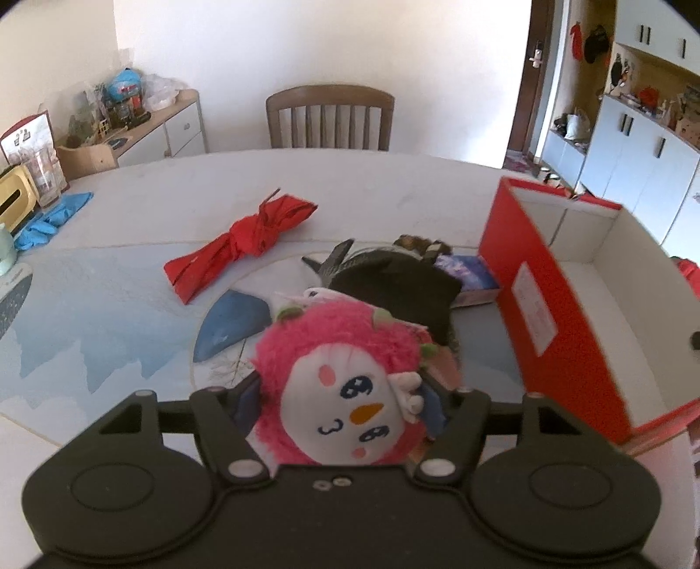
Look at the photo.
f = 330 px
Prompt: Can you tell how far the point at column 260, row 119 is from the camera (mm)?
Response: approx. 968 millimetres

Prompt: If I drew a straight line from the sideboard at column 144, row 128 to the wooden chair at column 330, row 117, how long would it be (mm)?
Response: approx. 590 millimetres

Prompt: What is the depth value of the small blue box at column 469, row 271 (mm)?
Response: approx. 284 millimetres

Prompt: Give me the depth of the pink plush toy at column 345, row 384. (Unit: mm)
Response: approx. 121 millimetres

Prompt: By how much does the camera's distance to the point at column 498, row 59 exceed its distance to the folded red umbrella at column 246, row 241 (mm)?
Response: approx. 538 millimetres

